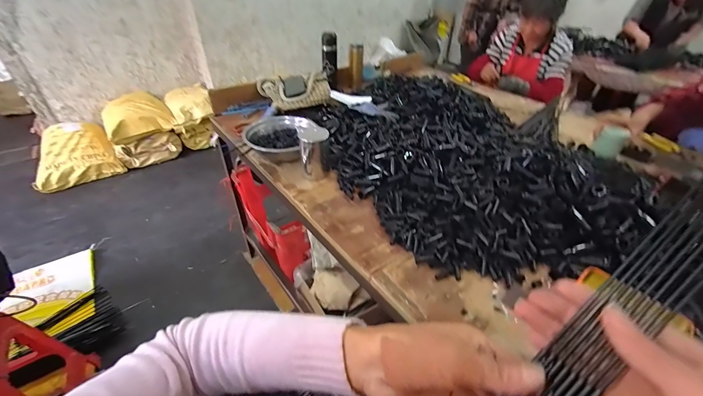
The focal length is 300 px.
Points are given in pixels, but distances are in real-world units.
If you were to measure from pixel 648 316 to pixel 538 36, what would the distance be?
1555 millimetres

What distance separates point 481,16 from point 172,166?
2551 millimetres

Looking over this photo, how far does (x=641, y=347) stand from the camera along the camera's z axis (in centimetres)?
17.6

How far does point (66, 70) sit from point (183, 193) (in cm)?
113.8

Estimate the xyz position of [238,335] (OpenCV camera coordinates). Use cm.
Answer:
(-11.3, 13.8, 30.4)

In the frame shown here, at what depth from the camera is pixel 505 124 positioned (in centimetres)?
105.0

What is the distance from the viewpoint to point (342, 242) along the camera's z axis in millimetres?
641

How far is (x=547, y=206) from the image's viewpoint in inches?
25.41

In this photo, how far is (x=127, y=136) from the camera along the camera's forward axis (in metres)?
1.908

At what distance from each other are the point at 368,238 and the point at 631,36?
240.9 centimetres

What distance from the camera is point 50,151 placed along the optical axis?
1.862m

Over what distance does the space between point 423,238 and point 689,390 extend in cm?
46.3

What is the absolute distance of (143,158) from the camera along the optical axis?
78.80 inches

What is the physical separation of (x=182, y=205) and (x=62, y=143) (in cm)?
91.2

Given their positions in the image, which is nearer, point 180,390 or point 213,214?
point 180,390

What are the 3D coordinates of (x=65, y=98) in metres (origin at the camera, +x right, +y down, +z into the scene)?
(-1.953, -0.683, 2.069)

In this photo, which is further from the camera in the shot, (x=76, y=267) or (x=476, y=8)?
(x=476, y=8)

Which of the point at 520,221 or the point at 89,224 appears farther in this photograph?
the point at 89,224

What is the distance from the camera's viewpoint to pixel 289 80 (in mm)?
1127

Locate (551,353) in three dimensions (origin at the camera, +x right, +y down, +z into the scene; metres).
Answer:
(0.144, 0.111, 0.217)

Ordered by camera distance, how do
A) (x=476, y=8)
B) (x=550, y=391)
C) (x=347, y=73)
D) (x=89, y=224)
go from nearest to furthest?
(x=550, y=391)
(x=347, y=73)
(x=89, y=224)
(x=476, y=8)

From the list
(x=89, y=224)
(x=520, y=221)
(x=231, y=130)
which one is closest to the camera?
(x=520, y=221)

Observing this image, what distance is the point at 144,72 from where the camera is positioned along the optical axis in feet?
7.284
